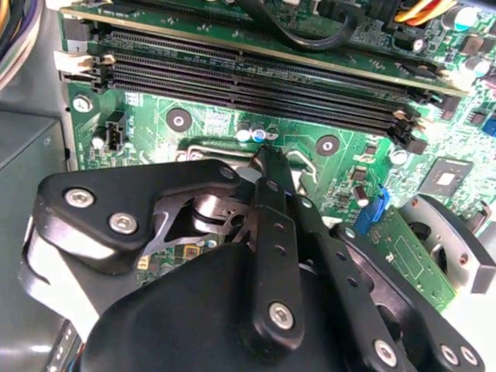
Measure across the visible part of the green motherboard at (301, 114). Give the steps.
True size ~ 20.5 cm
Opposite edges: (70, 110), (490, 119)
Size in the image = sqrt((490 - 70)**2 + (119 - 110)**2) = 420 px
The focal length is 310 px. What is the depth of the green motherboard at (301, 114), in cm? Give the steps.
Depth = focal length * true size / size in the image = 310 * 20.5 / 420 = 15.1 cm
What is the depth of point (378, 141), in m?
0.158
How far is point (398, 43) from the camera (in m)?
0.127
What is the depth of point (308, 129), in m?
0.153
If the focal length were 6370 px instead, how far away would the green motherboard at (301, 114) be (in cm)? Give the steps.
Depth = focal length * true size / size in the image = 6370 * 20.5 / 420 = 310.9 cm
